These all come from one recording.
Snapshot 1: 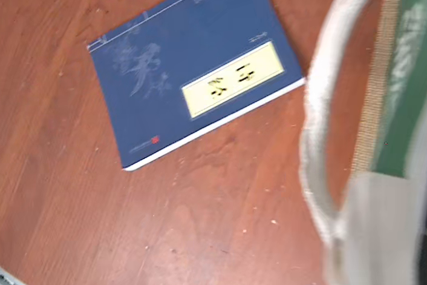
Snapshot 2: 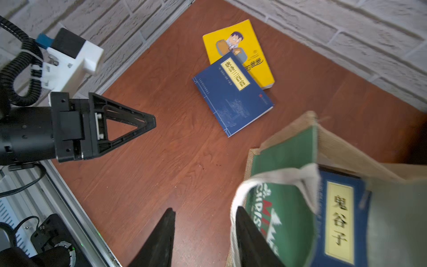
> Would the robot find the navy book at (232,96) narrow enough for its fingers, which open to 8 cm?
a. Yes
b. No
b. No
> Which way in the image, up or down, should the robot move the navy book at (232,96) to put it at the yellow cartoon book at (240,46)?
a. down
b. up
b. up
